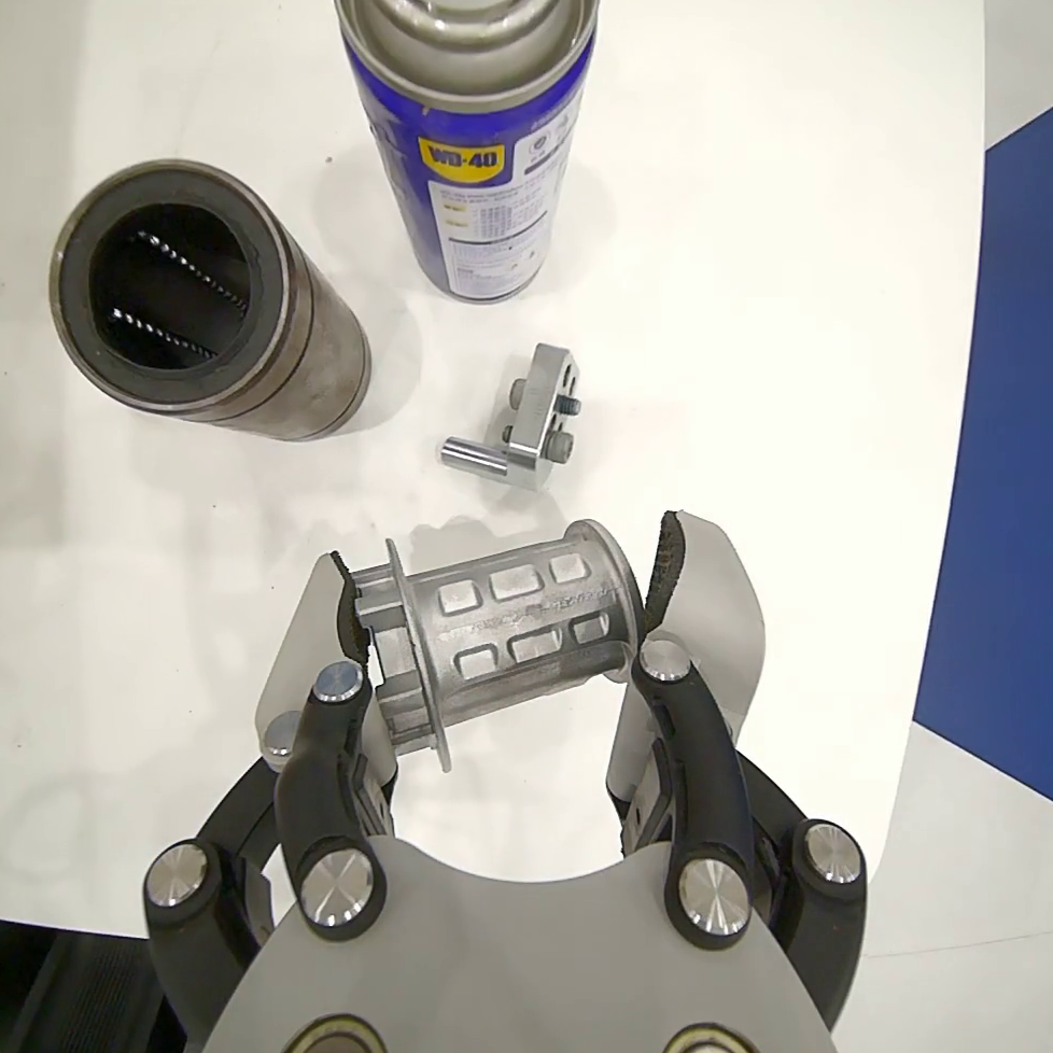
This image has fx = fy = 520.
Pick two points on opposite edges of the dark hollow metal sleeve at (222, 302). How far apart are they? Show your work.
True span ≈ 4.7 cm
Edge pixels: (109, 394), (295, 244)
Span in pixels = √((295 - 109)² + (394 - 244)²) = 239 px
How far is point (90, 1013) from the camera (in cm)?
55.0
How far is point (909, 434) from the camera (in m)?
0.188
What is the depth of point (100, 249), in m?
0.100
